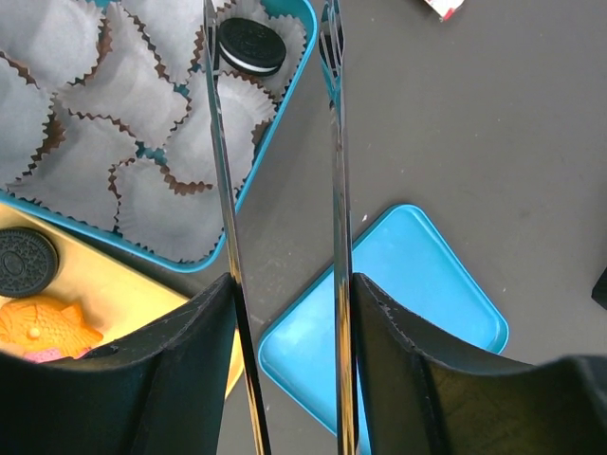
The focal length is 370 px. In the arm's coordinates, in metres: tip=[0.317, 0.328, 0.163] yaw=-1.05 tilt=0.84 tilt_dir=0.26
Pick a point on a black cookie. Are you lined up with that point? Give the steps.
Black cookie: pixel (28, 255)
Going straight down, the gripper lands at: (245, 243)
Error right in the picture ≈ -0.140 m
Error up in the picture ≈ -0.004 m
Picture right, in the arm's axes = (cos(yaw), sin(yaw)) = (cos(-1.05), sin(-1.05)) = (0.498, -0.867)
Picture up, in the arm's axes = (-sin(yaw), cos(yaw)) = (0.867, 0.498)
Move = error right * picture right + error up * picture up = -0.140 * (0.498, -0.867) + (-0.004) * (0.867, 0.498) = (-0.073, 0.119) m
Goal = tip + move = (0.317, 0.328) + (-0.073, 0.119) = (0.244, 0.447) m
Length of the move = sqrt((-0.073)^2 + 0.119^2) = 0.140 m
Lined up (within 0.02 m)? 0.140 >= 0.02, so no
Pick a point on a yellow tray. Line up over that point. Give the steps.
Yellow tray: pixel (91, 279)
Going straight down, the gripper lands at: (245, 243)
Error right in the picture ≈ -0.107 m
Error up in the picture ≈ -0.023 m
Picture right, in the arm's axes = (cos(yaw), sin(yaw)) = (cos(-1.05), sin(-1.05)) = (0.498, -0.867)
Picture up, in the arm's axes = (-sin(yaw), cos(yaw)) = (0.867, 0.498)
Move = error right * picture right + error up * picture up = -0.107 * (0.498, -0.867) + (-0.023) * (0.867, 0.498) = (-0.073, 0.081) m
Goal = tip + move = (0.317, 0.328) + (-0.073, 0.081) = (0.244, 0.409) m
Length of the move = sqrt((-0.073)^2 + 0.081^2) = 0.109 m
Already lined up (within 0.02 m)? 0.109 >= 0.02, so no
